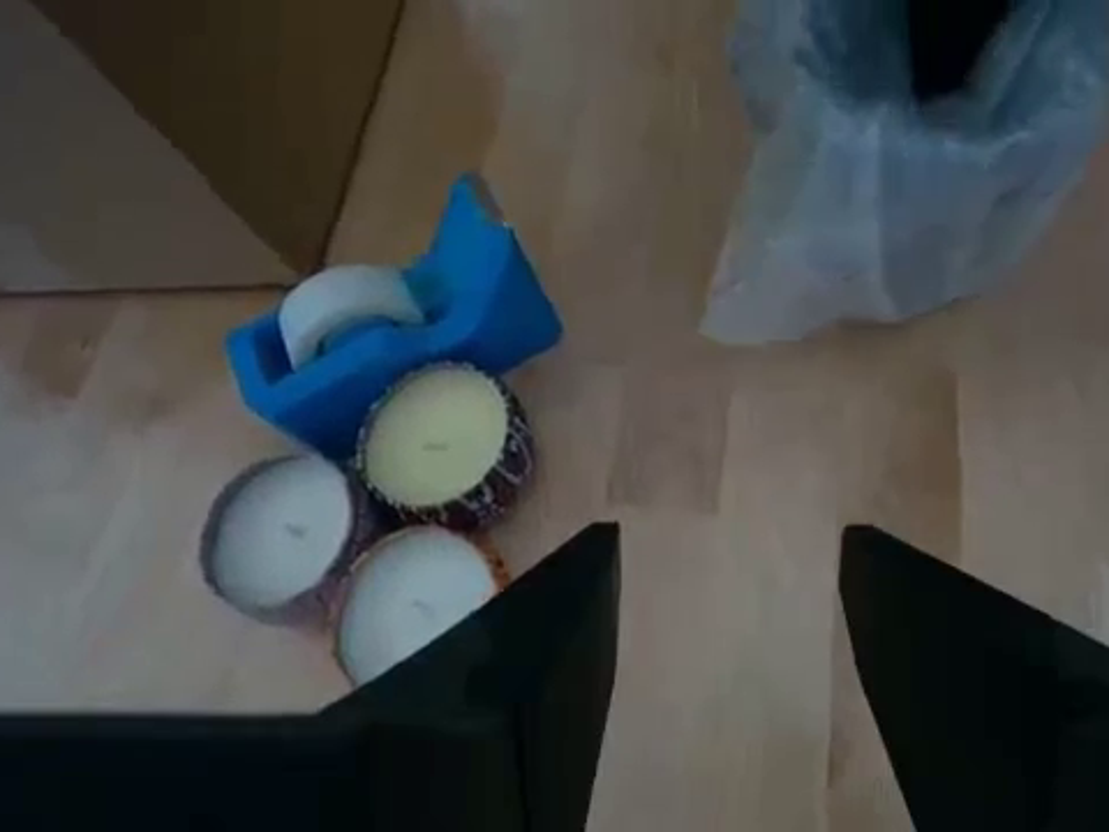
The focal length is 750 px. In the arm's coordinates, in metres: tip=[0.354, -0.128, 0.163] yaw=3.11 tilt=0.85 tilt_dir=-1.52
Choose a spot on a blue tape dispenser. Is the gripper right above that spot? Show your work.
Blue tape dispenser: pixel (412, 313)
Spot straight below the gripper: (733, 708)
Offset right in the image ≈ -0.115 m
Offset up in the image ≈ 0.137 m
Image right, in the arm's axes = (cos(yaw), sin(yaw)) = (cos(3.11), sin(3.11)) = (-1.000, 0.032)
Image up, in the arm's axes = (-sin(yaw), cos(yaw)) = (-0.032, -1.000)
Move = offset right × image right + offset up × image up = -0.115 × (-1.000, 0.032) + 0.137 × (-0.032, -1.000) = (0.111, -0.141) m
Goal = tip + move = (0.354, -0.128) + (0.111, -0.141) = (0.465, -0.269) m
Distance to move = √(0.111² + (-0.141)²) = 0.179 m
Lined up (within 0.02 m)? 0.179 ≥ 0.02, so no
